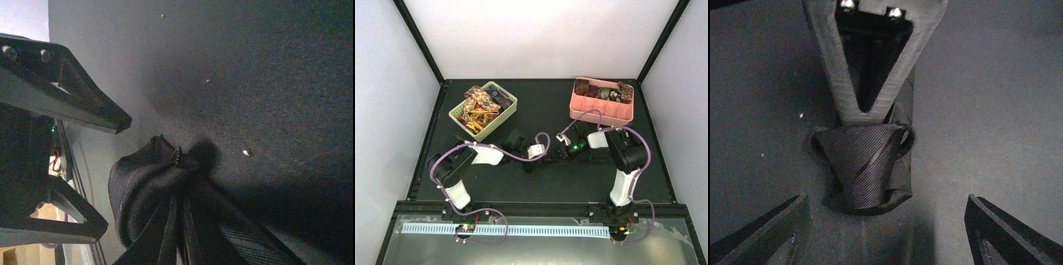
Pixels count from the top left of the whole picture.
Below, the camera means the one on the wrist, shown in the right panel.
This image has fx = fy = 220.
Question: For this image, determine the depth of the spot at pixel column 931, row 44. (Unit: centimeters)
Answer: 17.3 cm from the camera.

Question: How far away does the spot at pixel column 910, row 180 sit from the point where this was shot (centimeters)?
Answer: Somewhere near 12.3 cm.

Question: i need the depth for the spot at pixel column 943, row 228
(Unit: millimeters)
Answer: Roughly 118 mm.

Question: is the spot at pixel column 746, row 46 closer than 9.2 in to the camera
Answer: Yep.

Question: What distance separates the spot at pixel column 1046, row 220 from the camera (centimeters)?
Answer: 12.6 cm.

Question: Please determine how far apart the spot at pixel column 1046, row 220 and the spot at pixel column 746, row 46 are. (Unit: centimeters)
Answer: ~22.6 cm

